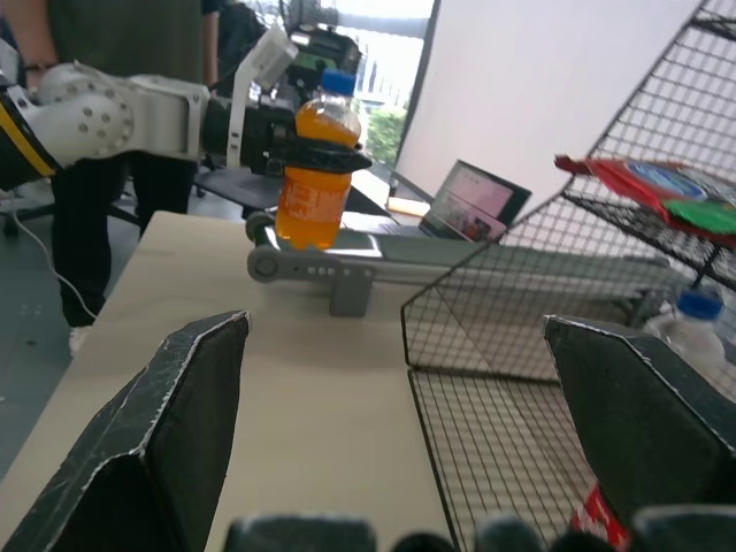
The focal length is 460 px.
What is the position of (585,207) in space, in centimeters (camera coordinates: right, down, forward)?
(19.2, -5.8, 39.1)

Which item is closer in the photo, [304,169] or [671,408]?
[671,408]

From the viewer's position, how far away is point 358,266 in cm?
48.1

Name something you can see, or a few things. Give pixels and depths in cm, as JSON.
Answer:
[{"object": "bottle", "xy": [315, 183], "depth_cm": 40.8}, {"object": "person", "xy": [128, 35], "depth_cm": 94.3}]

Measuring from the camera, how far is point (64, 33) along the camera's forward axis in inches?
36.08

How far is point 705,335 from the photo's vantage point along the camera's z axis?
1.159 feet

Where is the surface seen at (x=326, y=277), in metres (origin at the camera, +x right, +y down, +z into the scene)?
(-0.039, 0.003, 0.475)

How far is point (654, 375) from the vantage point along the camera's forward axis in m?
0.069

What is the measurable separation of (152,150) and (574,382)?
0.372m

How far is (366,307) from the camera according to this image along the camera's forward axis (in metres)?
0.503

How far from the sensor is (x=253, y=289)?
512mm

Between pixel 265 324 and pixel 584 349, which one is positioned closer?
pixel 584 349

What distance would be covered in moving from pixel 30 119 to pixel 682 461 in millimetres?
400

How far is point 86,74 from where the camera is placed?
326mm

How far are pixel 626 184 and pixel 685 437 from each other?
1.035ft

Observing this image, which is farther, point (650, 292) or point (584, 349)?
point (650, 292)

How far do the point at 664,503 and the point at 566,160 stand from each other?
371 mm

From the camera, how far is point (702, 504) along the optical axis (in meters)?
0.061
